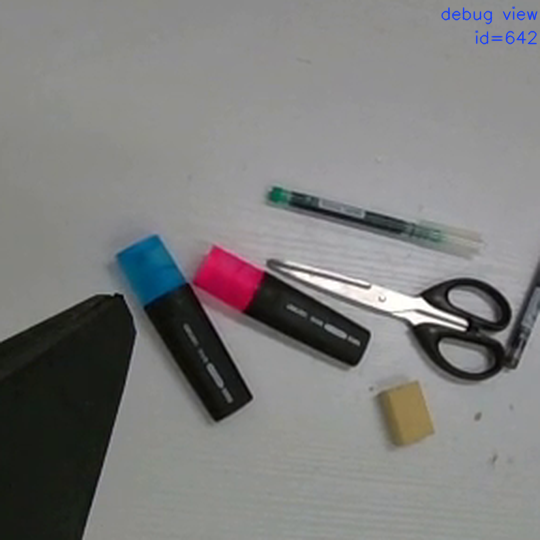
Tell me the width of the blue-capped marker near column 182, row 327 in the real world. Roughly 0.026 m.
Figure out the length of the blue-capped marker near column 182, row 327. Roughly 0.103 m.
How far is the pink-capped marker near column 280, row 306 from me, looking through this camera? Roughly 0.407 m.
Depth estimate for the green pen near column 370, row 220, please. Roughly 0.455 m.
